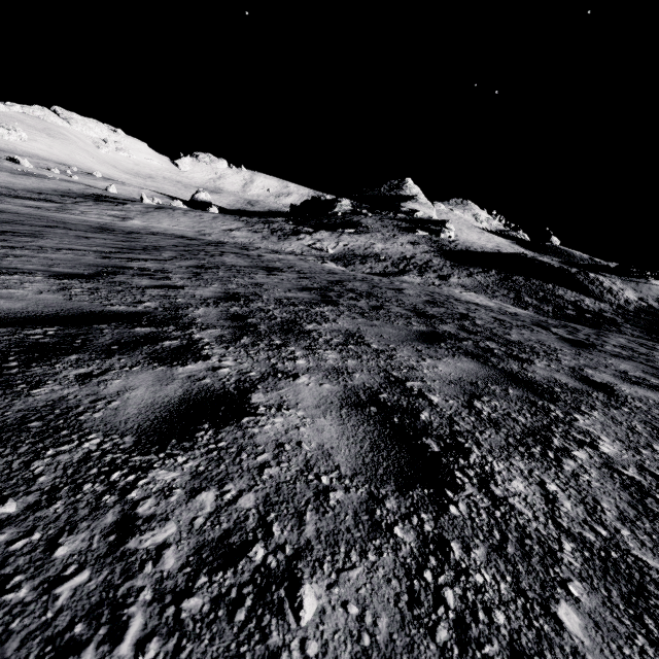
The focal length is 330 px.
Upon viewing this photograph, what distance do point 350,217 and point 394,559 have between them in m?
57.5

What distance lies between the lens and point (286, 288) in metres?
7.59

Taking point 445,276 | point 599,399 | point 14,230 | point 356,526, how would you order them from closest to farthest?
point 356,526 → point 599,399 → point 14,230 → point 445,276

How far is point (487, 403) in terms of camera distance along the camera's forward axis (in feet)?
8.21

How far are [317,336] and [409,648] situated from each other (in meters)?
2.97

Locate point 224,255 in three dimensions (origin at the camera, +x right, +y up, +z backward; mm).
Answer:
(-4163, 2933, -13125)

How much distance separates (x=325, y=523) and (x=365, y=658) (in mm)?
377

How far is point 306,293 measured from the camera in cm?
735

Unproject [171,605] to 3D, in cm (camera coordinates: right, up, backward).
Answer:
(-37, -65, -77)

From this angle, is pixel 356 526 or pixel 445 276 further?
pixel 445 276

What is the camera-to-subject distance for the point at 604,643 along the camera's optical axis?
862 millimetres

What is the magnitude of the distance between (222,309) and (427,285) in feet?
58.6

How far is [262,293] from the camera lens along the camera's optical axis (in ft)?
20.4

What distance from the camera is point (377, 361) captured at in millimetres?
3068

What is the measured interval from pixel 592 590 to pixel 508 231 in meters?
90.3

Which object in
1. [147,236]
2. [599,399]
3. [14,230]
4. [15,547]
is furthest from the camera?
[147,236]

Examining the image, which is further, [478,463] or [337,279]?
[337,279]

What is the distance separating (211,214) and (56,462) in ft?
126

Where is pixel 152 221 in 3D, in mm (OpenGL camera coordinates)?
(-14487, 8827, -27031)

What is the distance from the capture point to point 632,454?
2.05 meters

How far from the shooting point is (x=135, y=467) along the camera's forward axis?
3.89ft

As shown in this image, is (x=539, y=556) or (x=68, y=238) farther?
(x=68, y=238)

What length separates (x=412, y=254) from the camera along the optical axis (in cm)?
3262
